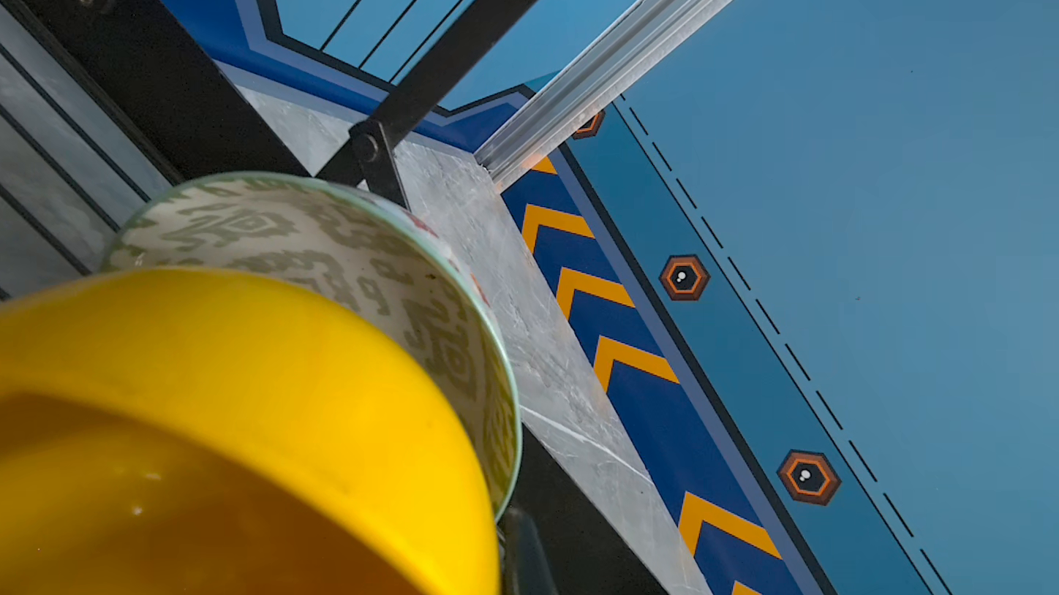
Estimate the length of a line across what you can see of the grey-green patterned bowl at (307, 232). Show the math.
Actual size: about 9.5 cm
Edge pixels: (172, 188), (518, 405)
Apparent size = sqrt((518 - 172)^2 + (405 - 188)^2) = 408 px
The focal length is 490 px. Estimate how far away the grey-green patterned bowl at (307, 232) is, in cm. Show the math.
Depth = focal length * actual size / apparent size = 490 * 9.5 / 408 = 11.4 cm
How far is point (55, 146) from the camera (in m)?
0.184
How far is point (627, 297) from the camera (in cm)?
52.9
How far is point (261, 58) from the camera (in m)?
0.330
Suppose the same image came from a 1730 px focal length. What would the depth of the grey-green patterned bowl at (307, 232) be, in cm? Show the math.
Depth = focal length * actual size / apparent size = 1730 * 9.5 / 408 = 40.3 cm
